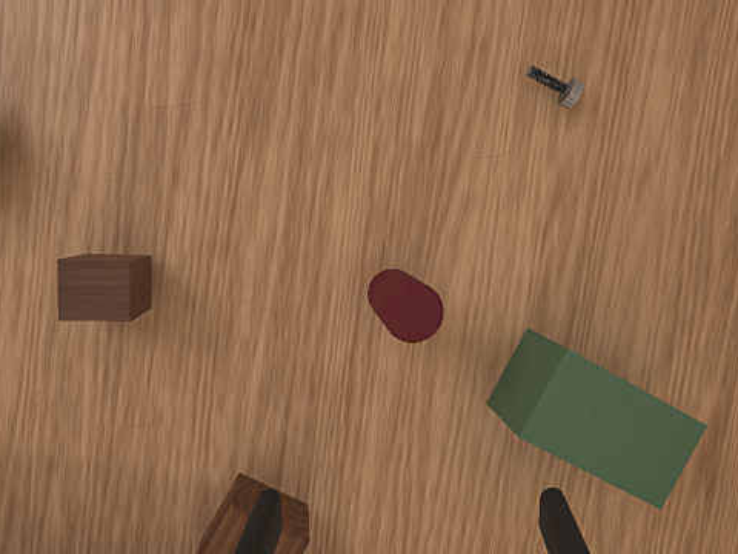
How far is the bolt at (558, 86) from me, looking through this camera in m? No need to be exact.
0.30
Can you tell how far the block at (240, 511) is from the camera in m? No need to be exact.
0.27
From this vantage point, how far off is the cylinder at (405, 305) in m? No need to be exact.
0.25
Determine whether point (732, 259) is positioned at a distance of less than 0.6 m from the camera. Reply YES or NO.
YES
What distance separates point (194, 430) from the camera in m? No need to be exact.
0.31
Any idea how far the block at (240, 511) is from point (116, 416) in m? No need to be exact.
0.08
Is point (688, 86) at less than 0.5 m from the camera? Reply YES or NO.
YES
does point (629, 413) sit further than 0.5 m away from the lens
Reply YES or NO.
NO
